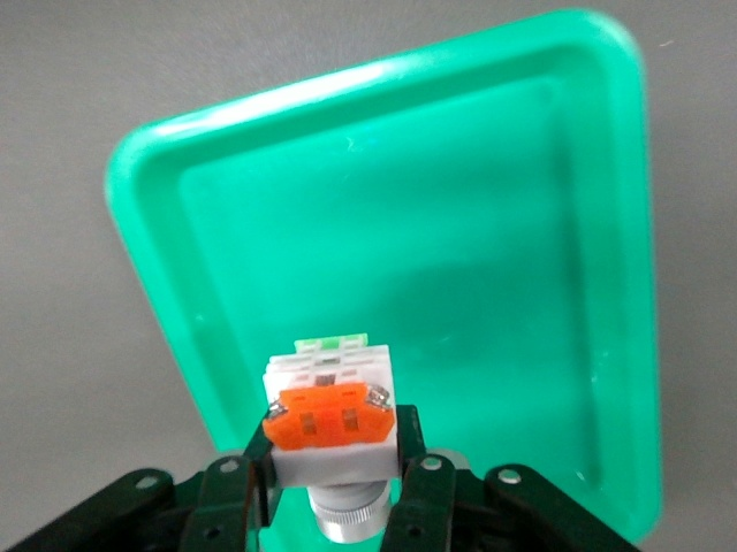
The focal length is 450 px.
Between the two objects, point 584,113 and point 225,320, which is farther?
point 225,320

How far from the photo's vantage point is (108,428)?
30.8 cm

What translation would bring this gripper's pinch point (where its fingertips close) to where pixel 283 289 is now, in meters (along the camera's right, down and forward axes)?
(-0.043, -0.057, 0.106)

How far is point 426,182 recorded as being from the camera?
24.9cm

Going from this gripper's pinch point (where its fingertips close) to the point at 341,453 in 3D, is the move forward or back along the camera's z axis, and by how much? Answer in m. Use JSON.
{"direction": "back", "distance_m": 0.039}

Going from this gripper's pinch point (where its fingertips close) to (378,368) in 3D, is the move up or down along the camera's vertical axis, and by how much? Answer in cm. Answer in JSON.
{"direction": "up", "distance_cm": 3.7}

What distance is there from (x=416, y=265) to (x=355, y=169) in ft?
0.215

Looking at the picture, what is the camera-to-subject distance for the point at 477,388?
291 millimetres

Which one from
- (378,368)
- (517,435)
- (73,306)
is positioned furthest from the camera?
(517,435)

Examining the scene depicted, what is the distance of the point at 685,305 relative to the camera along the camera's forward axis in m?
0.272

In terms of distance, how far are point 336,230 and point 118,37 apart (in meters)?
0.149

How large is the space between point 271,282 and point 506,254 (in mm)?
141

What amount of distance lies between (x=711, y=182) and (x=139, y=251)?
1.032 feet

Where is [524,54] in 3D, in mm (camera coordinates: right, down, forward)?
(71, -106, 206)

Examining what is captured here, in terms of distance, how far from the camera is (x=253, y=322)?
0.912 feet

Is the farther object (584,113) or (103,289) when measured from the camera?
(103,289)

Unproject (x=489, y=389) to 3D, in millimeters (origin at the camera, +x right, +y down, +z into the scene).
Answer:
(77, 71, 292)

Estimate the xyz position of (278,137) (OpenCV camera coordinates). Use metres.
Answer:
(-0.050, -0.076, 0.236)

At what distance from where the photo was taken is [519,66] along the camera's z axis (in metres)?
0.216

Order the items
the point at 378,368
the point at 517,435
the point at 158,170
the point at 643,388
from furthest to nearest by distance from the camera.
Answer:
the point at 517,435 > the point at 643,388 > the point at 158,170 > the point at 378,368

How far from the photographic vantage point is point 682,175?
0.809ft

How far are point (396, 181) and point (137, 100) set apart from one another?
0.146 m

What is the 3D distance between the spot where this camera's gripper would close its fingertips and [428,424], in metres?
0.150

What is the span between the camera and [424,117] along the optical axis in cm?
23.8

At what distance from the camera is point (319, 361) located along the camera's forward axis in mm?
136

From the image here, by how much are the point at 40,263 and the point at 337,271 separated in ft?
0.593
